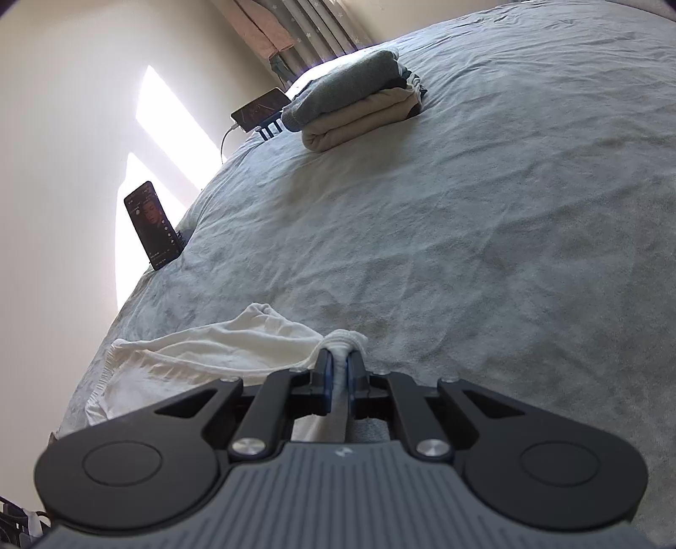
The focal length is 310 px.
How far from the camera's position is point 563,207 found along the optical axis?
0.17 metres

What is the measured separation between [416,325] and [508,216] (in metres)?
0.10

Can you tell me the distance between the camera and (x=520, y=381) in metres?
0.12

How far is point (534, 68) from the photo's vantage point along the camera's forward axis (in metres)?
0.32

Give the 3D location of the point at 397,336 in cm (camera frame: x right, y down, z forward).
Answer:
(3.4, 3.3, 18.3)

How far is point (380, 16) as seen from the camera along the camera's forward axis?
1.72 m

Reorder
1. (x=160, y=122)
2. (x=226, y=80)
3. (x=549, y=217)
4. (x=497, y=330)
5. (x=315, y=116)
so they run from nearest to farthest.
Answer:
(x=497, y=330) → (x=549, y=217) → (x=315, y=116) → (x=160, y=122) → (x=226, y=80)

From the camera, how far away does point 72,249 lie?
0.86 meters

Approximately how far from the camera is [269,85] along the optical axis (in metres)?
2.17

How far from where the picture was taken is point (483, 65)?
403 mm

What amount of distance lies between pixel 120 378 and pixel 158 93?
5.437 ft

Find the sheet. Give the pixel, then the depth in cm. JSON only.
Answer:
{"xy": [464, 253], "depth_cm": 19.5}

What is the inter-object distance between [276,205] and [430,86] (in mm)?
329

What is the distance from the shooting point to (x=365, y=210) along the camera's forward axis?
0.961 feet

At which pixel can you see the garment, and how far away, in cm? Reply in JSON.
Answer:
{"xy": [202, 350], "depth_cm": 27.4}

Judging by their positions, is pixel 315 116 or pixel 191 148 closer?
pixel 315 116

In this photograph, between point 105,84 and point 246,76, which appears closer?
point 105,84

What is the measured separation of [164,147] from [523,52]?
155.1cm

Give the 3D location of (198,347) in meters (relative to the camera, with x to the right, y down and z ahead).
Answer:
(-0.138, 0.065, 0.279)
